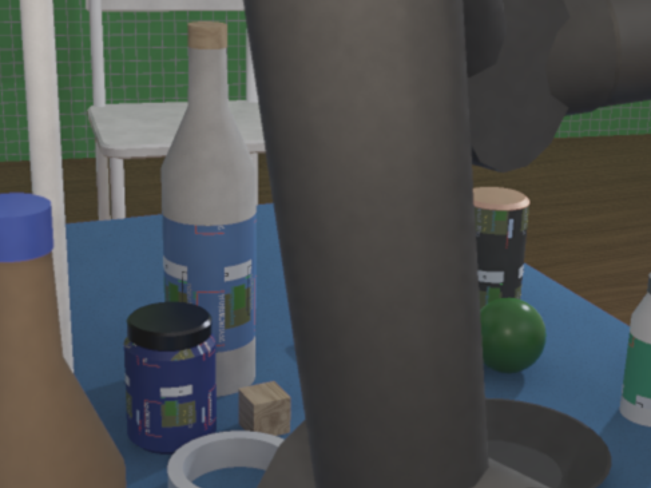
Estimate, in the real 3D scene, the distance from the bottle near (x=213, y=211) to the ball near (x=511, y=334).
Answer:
Approximately 27.6 centimetres
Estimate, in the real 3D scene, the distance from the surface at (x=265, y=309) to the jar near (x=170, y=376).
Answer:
Approximately 30.2 centimetres
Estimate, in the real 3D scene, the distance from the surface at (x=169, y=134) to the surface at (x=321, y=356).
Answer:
Approximately 216.8 centimetres
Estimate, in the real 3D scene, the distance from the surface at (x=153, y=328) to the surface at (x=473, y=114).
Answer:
Approximately 41.2 centimetres
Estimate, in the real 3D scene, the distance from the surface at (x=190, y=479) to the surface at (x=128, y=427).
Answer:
Approximately 7.3 centimetres
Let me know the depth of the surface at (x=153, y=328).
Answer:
Approximately 80.2 centimetres
